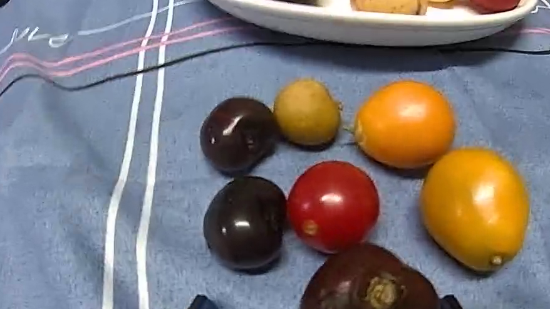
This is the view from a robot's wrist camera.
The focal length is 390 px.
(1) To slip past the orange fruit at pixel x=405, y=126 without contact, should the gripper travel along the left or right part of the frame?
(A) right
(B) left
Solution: B
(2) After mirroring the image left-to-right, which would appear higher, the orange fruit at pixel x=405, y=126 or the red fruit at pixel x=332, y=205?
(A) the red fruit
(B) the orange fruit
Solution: B
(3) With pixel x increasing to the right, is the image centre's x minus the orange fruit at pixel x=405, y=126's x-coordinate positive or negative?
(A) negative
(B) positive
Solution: A
